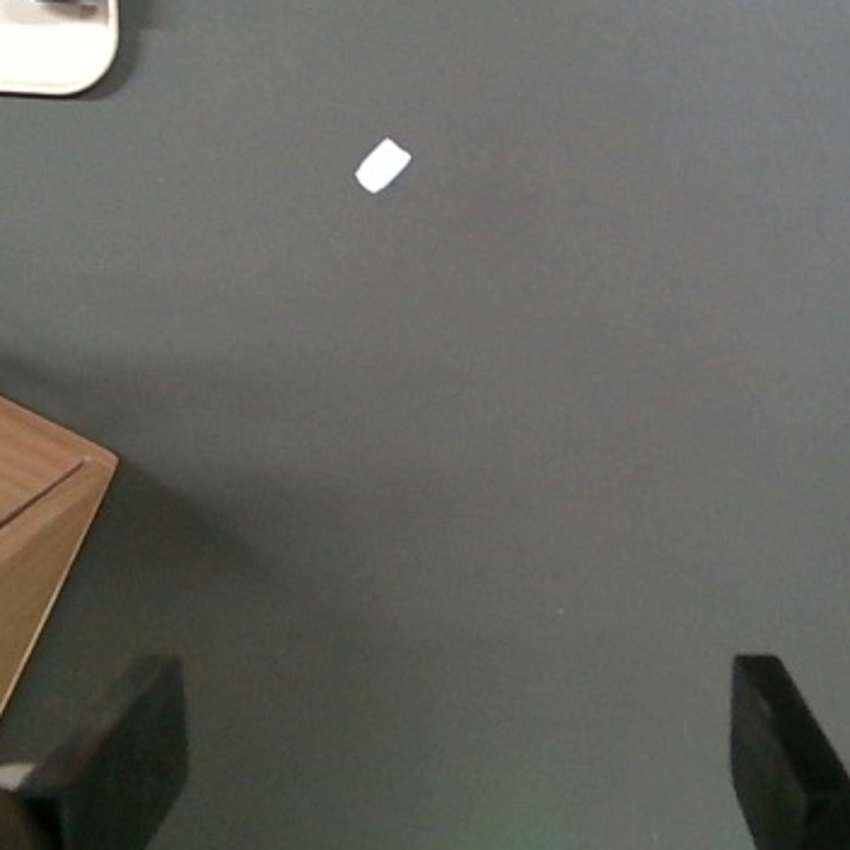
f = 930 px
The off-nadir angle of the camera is 19 degrees.
